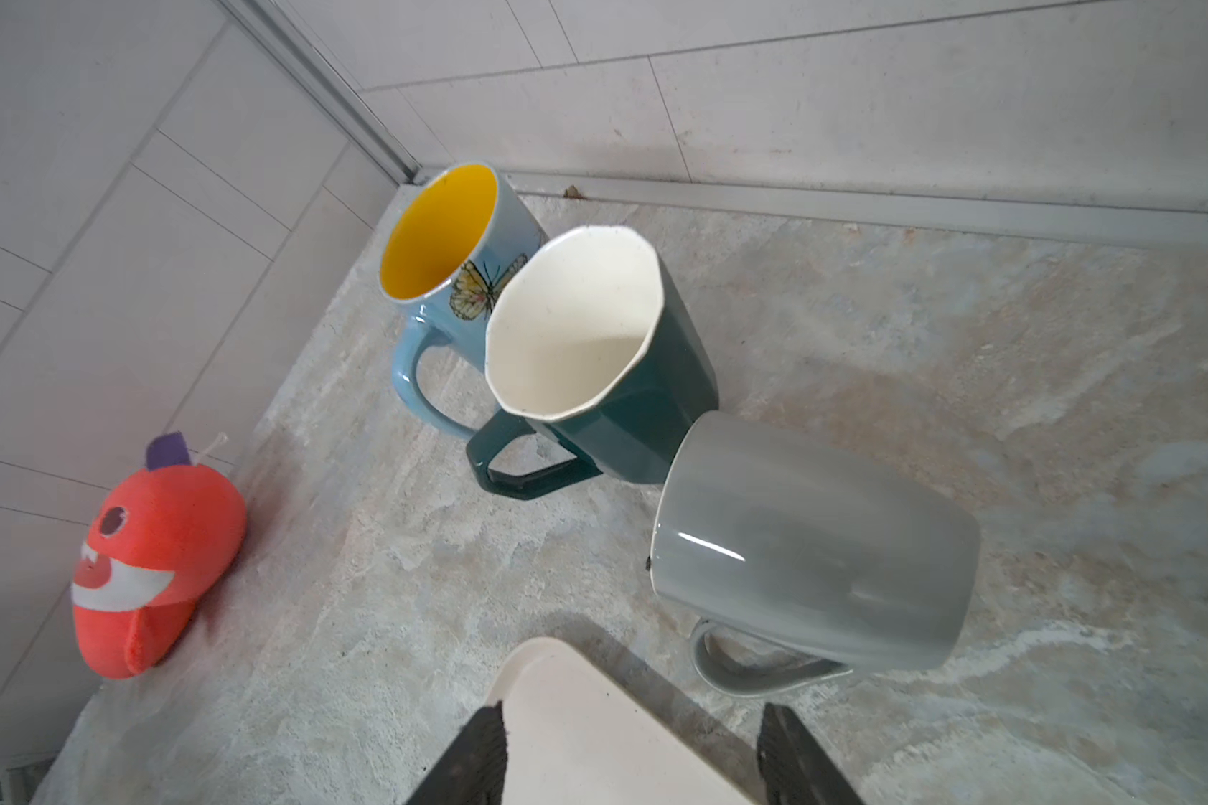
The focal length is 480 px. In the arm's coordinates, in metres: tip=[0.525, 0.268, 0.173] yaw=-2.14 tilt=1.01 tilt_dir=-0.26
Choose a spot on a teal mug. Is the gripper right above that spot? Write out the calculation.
Teal mug: at (666, 391)
Where the gripper would land: (771, 728)
Error right in the picture ≈ -0.008 m
Error up in the picture ≈ 0.113 m
Picture right, in the arm's axes = (cos(yaw), sin(yaw)) = (cos(-2.14), sin(-2.14)) = (-0.539, -0.842)
Picture up, in the arm's axes = (-sin(yaw), cos(yaw)) = (0.842, -0.539)
Move = error right * picture right + error up * picture up = -0.008 * (-0.539, -0.842) + 0.113 * (0.842, -0.539) = (0.099, -0.054) m
New position = tip + move = (0.525, 0.268) + (0.099, -0.054) = (0.624, 0.214) m
Length of the move = sqrt(0.099^2 + (-0.054)^2) = 0.113 m
Lined up (within 0.02 m)? 0.113 >= 0.02, so no
